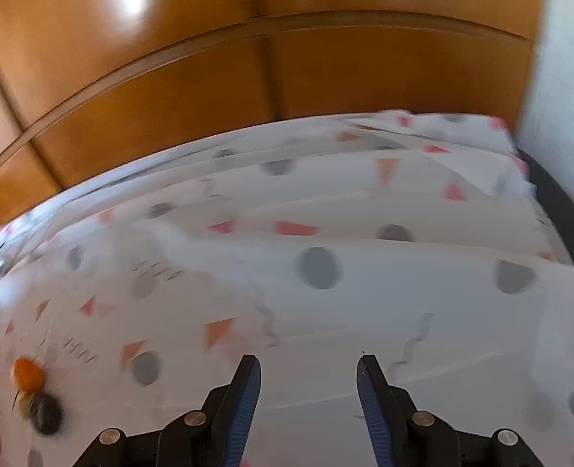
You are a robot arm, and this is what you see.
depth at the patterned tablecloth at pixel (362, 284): 8 in
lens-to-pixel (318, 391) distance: 7 in
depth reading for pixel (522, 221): 9 in
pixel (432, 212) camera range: 10 in
